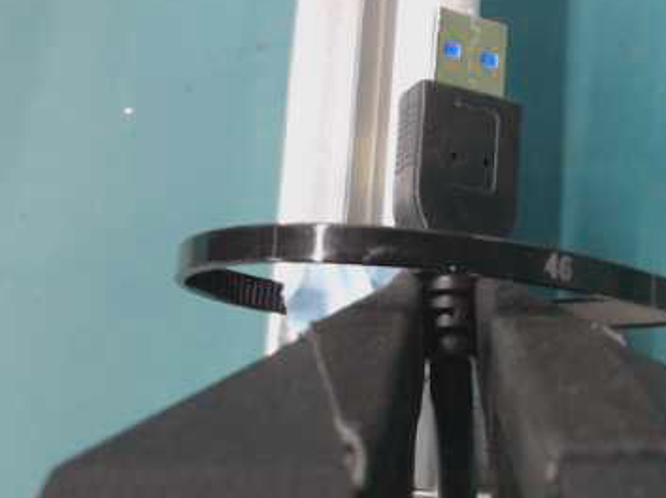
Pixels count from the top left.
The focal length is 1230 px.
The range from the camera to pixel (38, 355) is 20.9cm.
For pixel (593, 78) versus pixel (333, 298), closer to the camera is pixel (333, 298).
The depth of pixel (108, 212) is 21.6cm.
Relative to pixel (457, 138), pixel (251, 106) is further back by 5.7cm.
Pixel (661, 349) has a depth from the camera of 21.2cm.
